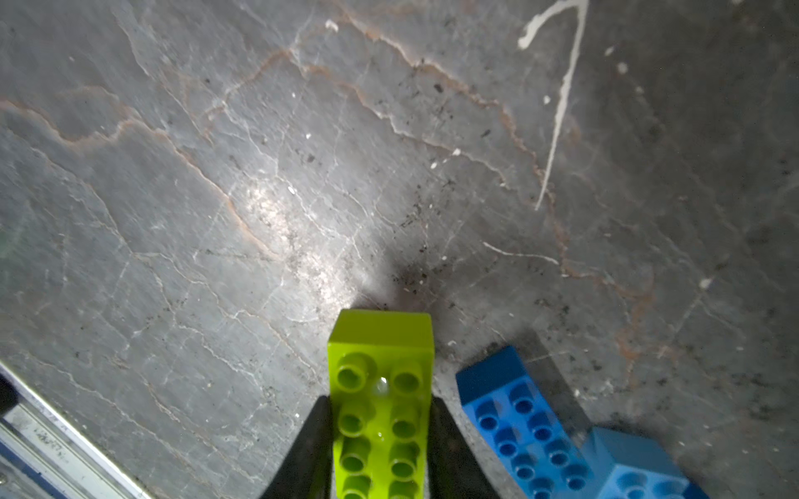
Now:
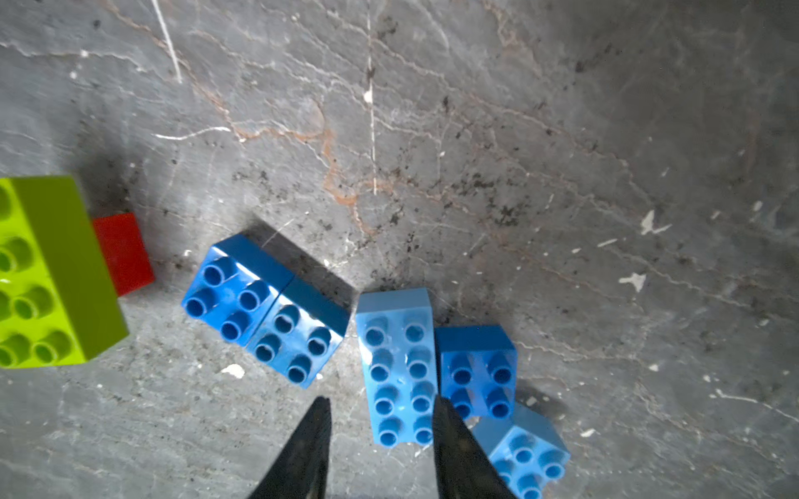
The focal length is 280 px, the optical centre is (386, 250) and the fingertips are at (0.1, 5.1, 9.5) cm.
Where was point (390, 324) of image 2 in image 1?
[647, 484]
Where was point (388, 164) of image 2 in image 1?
[685, 339]
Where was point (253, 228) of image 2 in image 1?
[527, 345]
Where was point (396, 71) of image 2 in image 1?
[745, 273]
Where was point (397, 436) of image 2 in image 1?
out of view
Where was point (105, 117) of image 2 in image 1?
[443, 211]
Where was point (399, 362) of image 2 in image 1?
out of view
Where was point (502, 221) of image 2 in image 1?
[757, 414]
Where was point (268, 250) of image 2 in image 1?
[529, 366]
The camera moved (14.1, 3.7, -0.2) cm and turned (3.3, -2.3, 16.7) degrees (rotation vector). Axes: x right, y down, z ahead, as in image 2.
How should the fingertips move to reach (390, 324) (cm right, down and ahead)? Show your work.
Same point in image 1: (647, 484)
Lens distortion: small
With the camera's turn undone = (647, 484) rotated by (-3.3, 2.3, -16.7) degrees = (746, 428)
Parallax in x = 746 - 390 = 356 px
Pixels from centre = 746 - 386 = 360 px
Depth = (focal length * move right - pixels from centre * move ahead) / parallax = (280 * 14.1 - 360 * (-0.2)) / 356 = (3948 - (-72)) / 356 = 4020 / 356 = 11.3 cm
Right of the camera ~ 0.2 cm
Down from the camera ~ 2.8 cm
From the fingertips = (right, down, depth) - fingertips = (0.2, 2.8, 11.3) - (0.1, 5.1, 9.5) = (0.1, -2.3, 1.8) cm
Between the fingers? no
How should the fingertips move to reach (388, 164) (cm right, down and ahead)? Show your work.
Same point in image 1: (685, 339)
Lens distortion: small
With the camera's turn undone = (685, 339) rotated by (-3.3, 2.3, -16.7) degrees = (730, 264)
Parallax in x = 730 - 388 = 342 px
Pixels from centre = 730 - 386 = 344 px
Depth = (focal length * move right - pixels from centre * move ahead) / parallax = (280 * 14.1 - 344 * (-0.2)) / 342 = (3948 - (-68.8)) / 342 = 4016.8 / 342 = 11.7 cm
Right of the camera ~ 0.1 cm
Down from the camera ~ -3.4 cm
From the fingertips = (right, down, depth) - fingertips = (0.1, -3.4, 11.7) - (0.1, 5.1, 9.5) = (0.0, -8.5, 2.2) cm
Between the fingers? no
